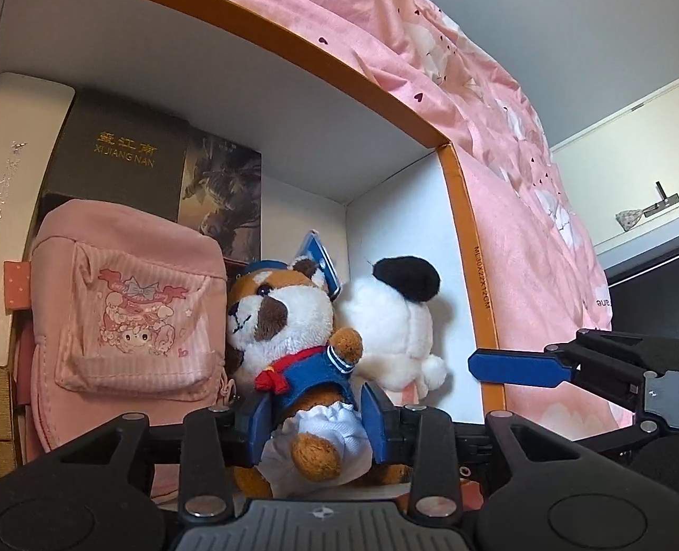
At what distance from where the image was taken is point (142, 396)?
131 mm

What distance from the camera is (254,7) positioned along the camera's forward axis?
11.57 inches

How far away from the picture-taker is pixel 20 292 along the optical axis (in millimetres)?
124

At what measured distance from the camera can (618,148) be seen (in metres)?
1.900

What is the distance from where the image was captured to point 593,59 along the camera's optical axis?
169.1 centimetres

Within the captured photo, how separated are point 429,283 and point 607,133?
103.38 inches

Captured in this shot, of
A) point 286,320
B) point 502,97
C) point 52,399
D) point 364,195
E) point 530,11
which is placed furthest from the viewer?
point 530,11

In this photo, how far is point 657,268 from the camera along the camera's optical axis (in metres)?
1.613

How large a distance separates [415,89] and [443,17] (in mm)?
771

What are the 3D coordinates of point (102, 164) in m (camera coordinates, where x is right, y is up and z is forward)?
(-0.119, 0.058, 0.167)

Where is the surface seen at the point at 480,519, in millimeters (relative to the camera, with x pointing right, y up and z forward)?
(24, -40, 53)

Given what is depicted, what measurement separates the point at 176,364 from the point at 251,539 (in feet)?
0.339

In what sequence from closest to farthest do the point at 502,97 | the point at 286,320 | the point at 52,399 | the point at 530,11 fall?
the point at 52,399, the point at 286,320, the point at 502,97, the point at 530,11

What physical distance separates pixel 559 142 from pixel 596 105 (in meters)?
0.402

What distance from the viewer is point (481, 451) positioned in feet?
0.286

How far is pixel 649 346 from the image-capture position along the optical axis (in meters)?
0.155

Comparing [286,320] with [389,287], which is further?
[389,287]

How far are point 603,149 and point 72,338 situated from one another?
2.718 metres

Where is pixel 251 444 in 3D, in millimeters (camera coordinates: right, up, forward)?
(-23, -45, 96)

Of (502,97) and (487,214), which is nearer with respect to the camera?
(487,214)

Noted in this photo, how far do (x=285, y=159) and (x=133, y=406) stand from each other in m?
0.201

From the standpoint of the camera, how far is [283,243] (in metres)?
0.279
